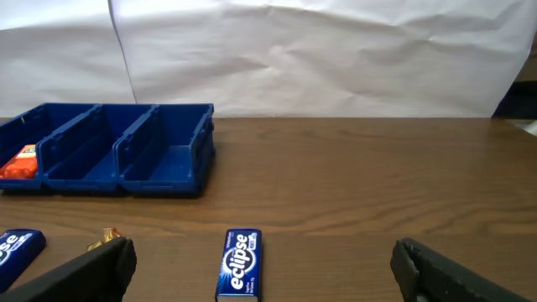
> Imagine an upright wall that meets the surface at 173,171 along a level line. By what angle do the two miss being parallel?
89°
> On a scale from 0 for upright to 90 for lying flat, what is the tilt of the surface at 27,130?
2°
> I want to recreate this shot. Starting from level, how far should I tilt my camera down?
30°
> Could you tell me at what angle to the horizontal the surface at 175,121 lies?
89°
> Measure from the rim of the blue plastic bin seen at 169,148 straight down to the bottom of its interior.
79 millimeters
